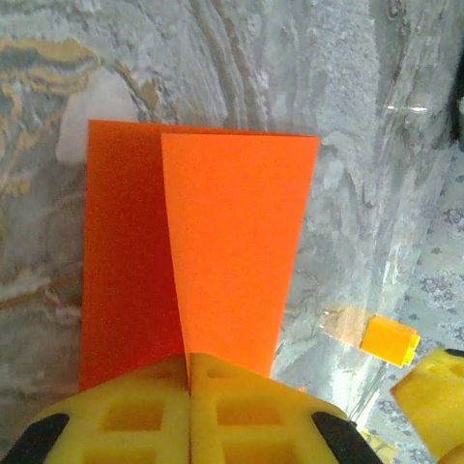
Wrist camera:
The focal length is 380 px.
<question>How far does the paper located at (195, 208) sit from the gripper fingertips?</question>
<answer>0.041 metres</answer>
